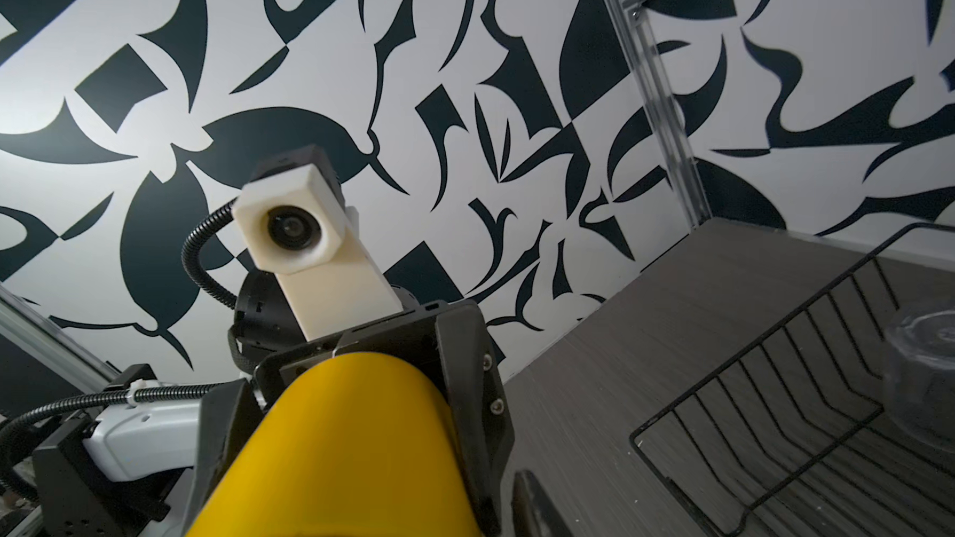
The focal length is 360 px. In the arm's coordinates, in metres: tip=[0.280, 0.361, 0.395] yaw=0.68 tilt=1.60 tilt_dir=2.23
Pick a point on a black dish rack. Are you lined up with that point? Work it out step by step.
Black dish rack: at (776, 448)
Going straight down, the gripper lands at: (473, 505)
Gap right in the picture ≈ 0.153 m
Gap up in the picture ≈ 0.203 m
Picture right, in the arm's axes = (cos(yaw), sin(yaw)) = (cos(0.68), sin(0.68)) = (0.778, 0.629)
Picture up, in the arm's axes = (-sin(yaw), cos(yaw)) = (-0.629, 0.778)
Move = gap right * picture right + gap up * picture up = 0.153 * (0.778, 0.629) + 0.203 * (-0.629, 0.778) = (-0.009, 0.254) m
Goal = tip + move = (0.280, 0.361) + (-0.009, 0.254) = (0.271, 0.615) m
Length of the move = sqrt((-0.009)^2 + 0.254^2) = 0.254 m
Lined up (within 0.02 m)? 0.254 >= 0.02, so no
